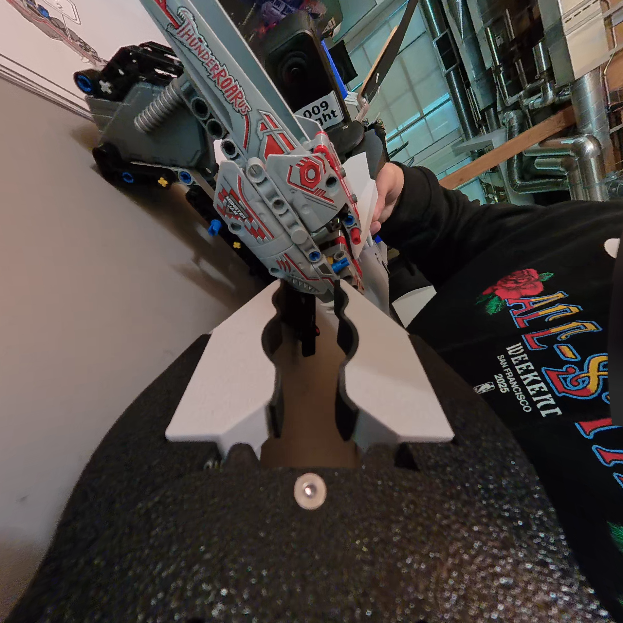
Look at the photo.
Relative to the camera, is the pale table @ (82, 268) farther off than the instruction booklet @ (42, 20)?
No
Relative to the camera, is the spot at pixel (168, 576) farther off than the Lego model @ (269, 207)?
No
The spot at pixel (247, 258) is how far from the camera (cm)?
Roughly 16.6 centimeters
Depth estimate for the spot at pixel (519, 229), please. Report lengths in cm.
Roughly 32.3 centimeters
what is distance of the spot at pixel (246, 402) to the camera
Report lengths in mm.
Roughly 71 millimeters
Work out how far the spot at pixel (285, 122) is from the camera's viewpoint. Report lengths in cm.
Roughly 11.0 centimeters
